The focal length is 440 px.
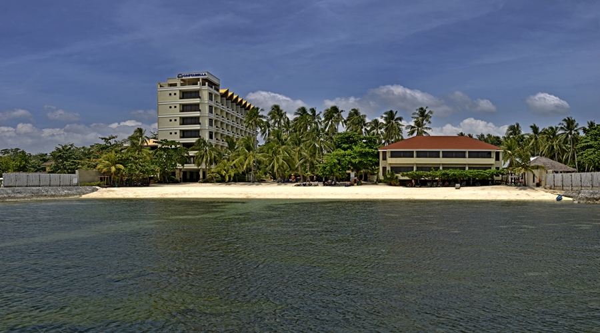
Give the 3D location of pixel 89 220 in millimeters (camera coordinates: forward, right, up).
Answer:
(32188, -15445, -3941)

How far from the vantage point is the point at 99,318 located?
35.6 feet

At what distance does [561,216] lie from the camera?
32625 millimetres

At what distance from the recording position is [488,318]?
10.7 metres

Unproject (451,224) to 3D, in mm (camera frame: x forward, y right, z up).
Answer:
(28000, 9688, -3726)

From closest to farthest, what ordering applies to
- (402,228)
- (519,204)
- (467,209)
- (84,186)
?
(402,228) → (467,209) → (519,204) → (84,186)

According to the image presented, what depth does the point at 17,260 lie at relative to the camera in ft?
58.4

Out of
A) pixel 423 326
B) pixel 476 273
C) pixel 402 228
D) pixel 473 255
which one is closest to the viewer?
pixel 423 326

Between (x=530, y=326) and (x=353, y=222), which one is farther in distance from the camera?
(x=353, y=222)

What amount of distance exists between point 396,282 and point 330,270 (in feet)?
8.60

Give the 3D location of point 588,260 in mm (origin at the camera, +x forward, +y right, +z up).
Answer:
(17328, 11398, -3703)

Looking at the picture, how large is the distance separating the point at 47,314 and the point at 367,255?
38.4 ft

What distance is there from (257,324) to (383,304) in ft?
11.6

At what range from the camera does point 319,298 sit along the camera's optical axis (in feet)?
40.4

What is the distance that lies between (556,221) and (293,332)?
86.9 ft

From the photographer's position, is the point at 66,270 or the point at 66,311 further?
the point at 66,270

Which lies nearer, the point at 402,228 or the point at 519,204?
the point at 402,228

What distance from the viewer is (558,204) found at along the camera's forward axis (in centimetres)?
4472

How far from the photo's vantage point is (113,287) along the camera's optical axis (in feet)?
44.8

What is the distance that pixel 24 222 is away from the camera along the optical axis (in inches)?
1219

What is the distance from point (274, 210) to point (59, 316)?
94.1 feet

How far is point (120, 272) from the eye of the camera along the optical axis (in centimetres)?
1559

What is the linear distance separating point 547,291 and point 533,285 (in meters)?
0.65
